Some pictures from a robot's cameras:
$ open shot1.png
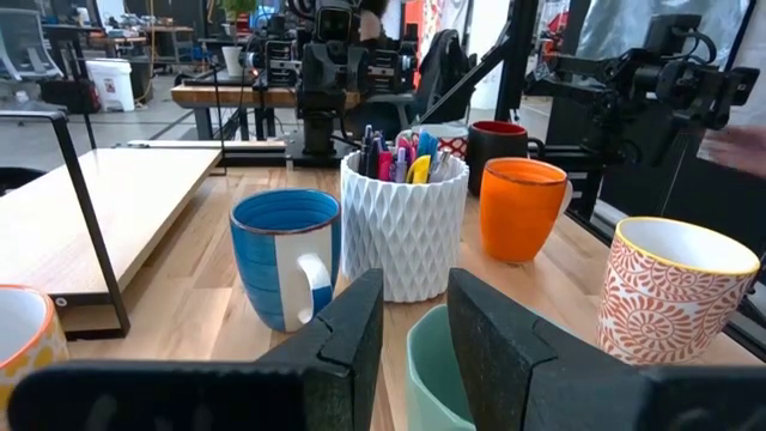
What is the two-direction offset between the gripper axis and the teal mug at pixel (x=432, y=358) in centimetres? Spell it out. right: one centimetre / down: eight centimetres
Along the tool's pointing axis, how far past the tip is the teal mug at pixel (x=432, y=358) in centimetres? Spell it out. seven centimetres
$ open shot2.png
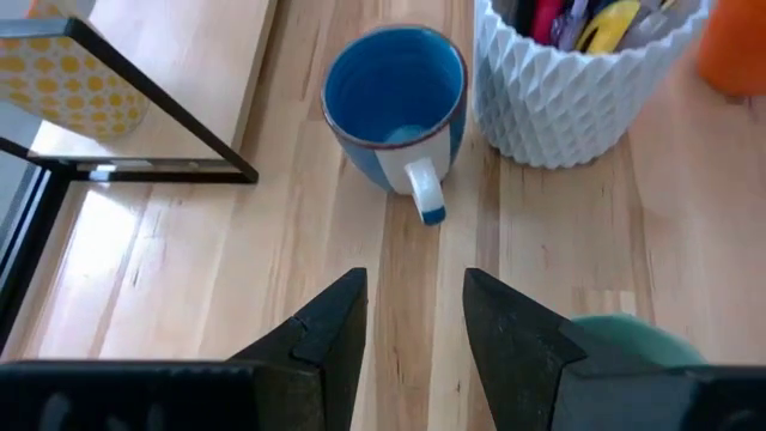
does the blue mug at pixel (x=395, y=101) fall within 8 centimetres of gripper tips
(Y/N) N
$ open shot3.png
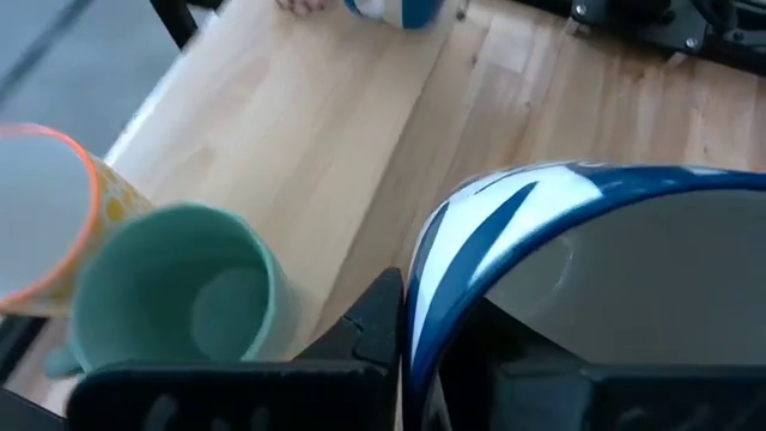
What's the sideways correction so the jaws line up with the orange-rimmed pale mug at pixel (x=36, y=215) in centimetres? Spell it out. left: sixteen centimetres
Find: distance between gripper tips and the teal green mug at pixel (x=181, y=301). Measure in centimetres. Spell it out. twenty centimetres
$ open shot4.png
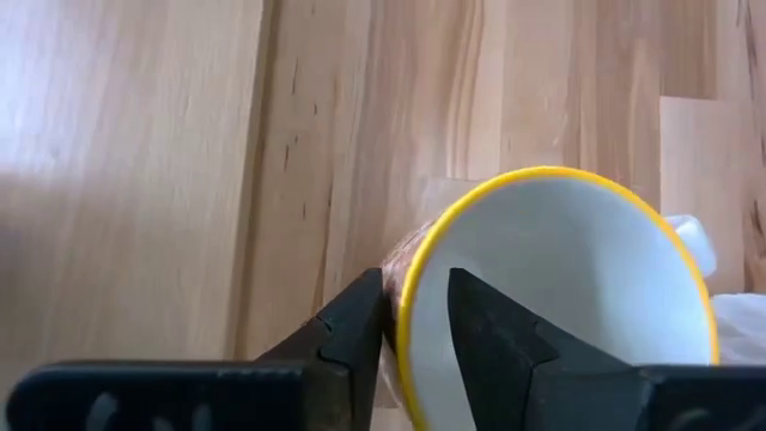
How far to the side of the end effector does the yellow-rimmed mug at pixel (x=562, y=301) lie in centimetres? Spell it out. right: four centimetres
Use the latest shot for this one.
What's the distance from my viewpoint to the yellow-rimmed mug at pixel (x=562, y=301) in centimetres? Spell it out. twelve centimetres
